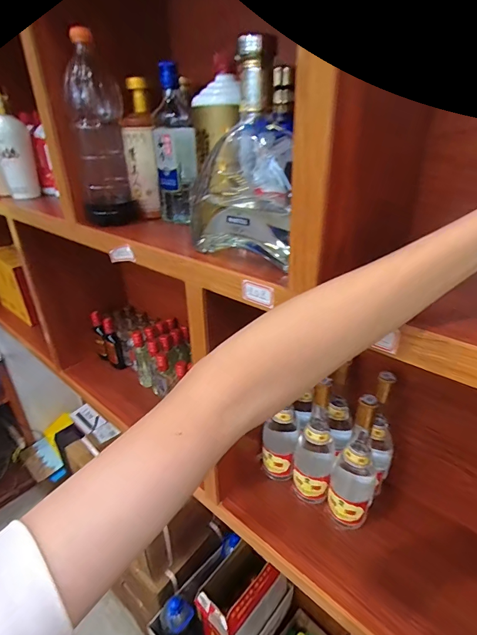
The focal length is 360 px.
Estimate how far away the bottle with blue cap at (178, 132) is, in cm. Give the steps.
Edge pixels: (167, 60), (182, 223)
Real size: about 27.7 cm
Size in pixels = sqrt((182 - 167)^2 + (223 - 60)^2) = 164 px
Depth = focal length * real size / size in pixels = 360 * 27.7 / 164 = 60.8 cm
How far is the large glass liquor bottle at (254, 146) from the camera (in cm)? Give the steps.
Edge pixels: (247, 32), (241, 250)
Real size: about 25.1 cm
Size in pixels = sqrt((247 - 241)^2 + (250 - 32)^2) = 218 px
Depth = focal length * real size / size in pixels = 360 * 25.1 / 218 = 41.4 cm
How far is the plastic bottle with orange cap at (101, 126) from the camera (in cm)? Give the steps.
Edge pixels: (82, 26), (115, 226)
Real size: about 34.1 cm
Size in pixels = sqrt((115 - 82)^2 + (226 - 26)^2) = 203 px
Depth = focal length * real size / size in pixels = 360 * 34.1 / 203 = 60.5 cm
